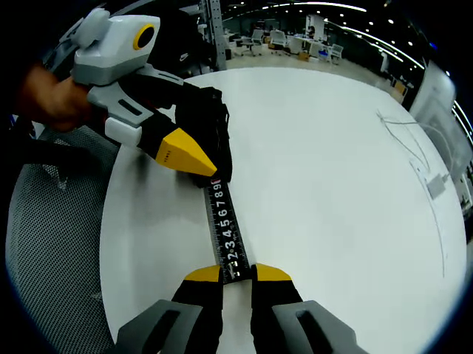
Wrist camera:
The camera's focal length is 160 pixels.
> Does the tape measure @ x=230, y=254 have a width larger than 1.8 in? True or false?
False
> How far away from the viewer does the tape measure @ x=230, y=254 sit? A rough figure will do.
11 cm
